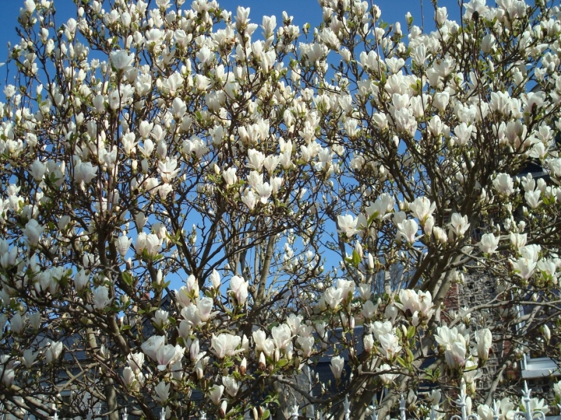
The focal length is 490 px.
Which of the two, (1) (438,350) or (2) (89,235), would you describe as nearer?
(1) (438,350)

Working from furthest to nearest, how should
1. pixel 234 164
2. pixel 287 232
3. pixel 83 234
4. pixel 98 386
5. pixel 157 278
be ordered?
pixel 287 232, pixel 98 386, pixel 234 164, pixel 83 234, pixel 157 278

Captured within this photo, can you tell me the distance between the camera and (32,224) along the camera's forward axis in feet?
9.25

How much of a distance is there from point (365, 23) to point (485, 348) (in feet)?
10.6

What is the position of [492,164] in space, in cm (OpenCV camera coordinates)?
(144, -31, 335)

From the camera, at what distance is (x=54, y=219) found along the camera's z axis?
3912mm

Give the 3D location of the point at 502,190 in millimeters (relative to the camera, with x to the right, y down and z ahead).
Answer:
(1443, -129, 3197)

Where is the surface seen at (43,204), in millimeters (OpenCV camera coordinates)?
(-1468, -36, 3051)

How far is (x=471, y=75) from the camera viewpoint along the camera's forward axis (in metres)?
3.93

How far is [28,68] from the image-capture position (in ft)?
14.4

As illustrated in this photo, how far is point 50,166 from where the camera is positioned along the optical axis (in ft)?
10.2

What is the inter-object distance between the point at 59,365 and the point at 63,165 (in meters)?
1.70

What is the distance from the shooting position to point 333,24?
459cm

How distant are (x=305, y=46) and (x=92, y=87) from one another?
7.04ft

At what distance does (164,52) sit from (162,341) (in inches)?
108

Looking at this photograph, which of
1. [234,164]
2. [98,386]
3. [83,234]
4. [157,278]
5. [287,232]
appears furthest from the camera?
[287,232]

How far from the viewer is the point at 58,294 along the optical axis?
107 inches

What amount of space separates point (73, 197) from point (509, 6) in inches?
134

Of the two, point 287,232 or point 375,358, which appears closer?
point 375,358

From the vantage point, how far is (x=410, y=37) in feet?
16.8

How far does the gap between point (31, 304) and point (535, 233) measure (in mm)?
3324

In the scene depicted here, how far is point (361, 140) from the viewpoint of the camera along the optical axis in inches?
166

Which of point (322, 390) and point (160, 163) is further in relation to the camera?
point (322, 390)
